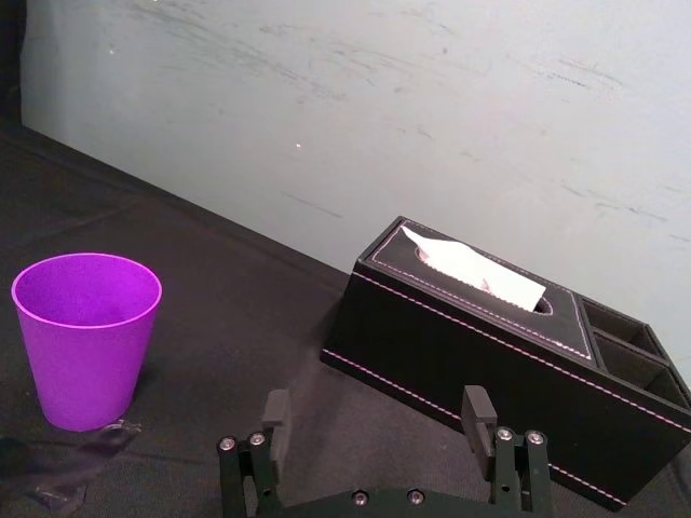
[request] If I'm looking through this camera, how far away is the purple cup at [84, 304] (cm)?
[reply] It's about 23.9 centimeters away.
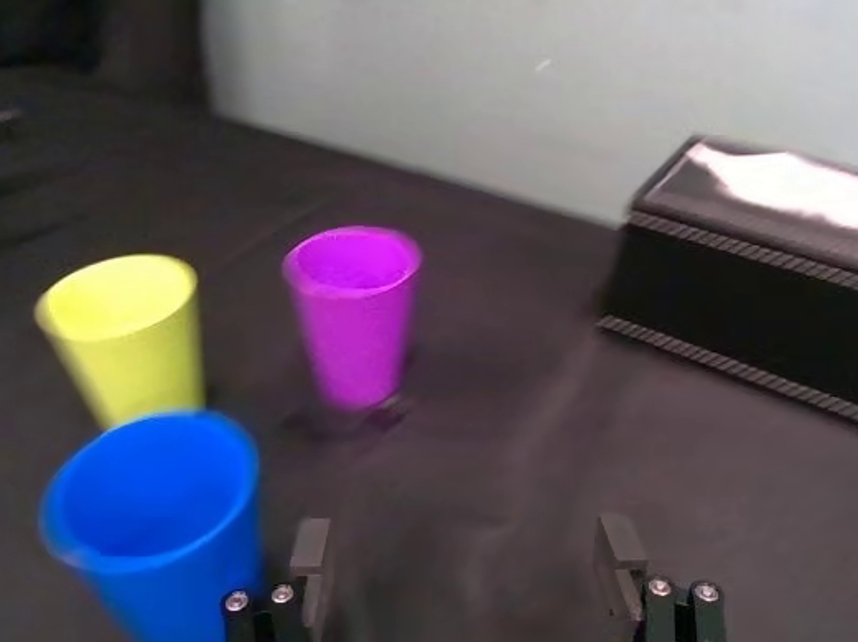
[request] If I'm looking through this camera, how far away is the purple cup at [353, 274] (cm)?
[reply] It's about 36.1 centimeters away.
